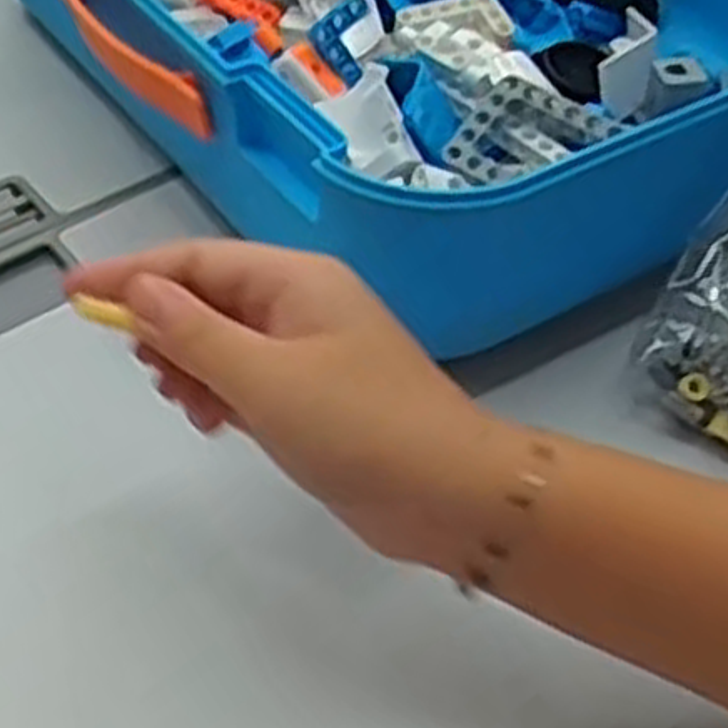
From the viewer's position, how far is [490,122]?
518mm

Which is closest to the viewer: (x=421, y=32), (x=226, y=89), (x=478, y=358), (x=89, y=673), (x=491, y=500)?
(x=491, y=500)

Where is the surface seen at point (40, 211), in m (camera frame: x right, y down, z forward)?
(-0.144, -0.068, 0.540)

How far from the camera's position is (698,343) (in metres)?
0.46

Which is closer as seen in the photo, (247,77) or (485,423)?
(485,423)

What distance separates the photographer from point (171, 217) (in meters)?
0.54

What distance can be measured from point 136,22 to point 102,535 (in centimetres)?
20.9

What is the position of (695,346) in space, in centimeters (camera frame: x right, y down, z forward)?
(12.0, -0.6, 45.8)

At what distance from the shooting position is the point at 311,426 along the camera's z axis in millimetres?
328

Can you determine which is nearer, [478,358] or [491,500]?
[491,500]

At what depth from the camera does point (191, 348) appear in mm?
334

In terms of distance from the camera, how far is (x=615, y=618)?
13.54 inches

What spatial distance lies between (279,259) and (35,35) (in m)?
0.34

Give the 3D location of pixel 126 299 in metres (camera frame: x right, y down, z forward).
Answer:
(-0.068, -0.018, 0.344)

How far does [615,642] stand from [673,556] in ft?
0.10

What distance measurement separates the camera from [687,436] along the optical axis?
460mm

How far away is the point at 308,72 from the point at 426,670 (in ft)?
0.89

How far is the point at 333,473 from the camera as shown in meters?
0.33

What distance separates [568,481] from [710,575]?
4.4 centimetres

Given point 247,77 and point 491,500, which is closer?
point 491,500

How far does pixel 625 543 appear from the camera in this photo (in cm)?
34.0

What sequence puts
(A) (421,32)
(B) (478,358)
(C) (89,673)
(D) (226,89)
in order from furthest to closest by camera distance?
(A) (421,32) → (B) (478,358) → (D) (226,89) → (C) (89,673)

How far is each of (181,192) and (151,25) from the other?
0.279 ft
